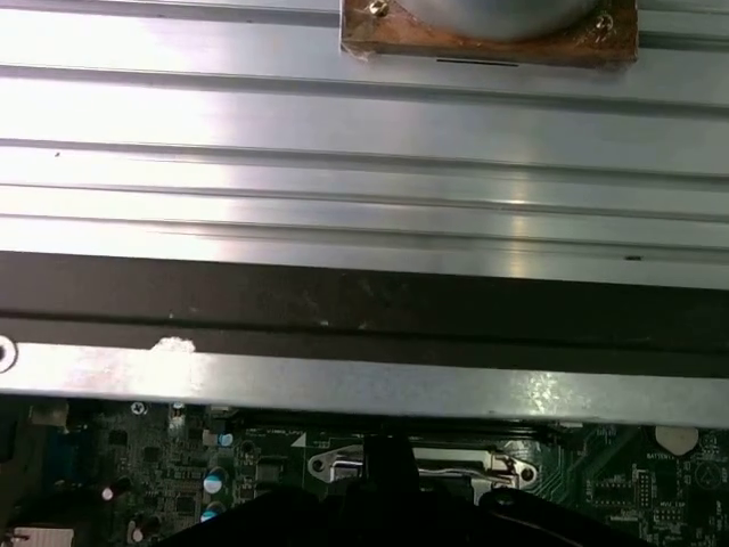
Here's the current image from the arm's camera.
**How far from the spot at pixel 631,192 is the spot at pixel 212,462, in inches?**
~10 in.

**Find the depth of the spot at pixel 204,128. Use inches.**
~9 in.

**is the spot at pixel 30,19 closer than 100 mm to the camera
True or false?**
False.

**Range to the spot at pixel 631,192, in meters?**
~0.24 m.

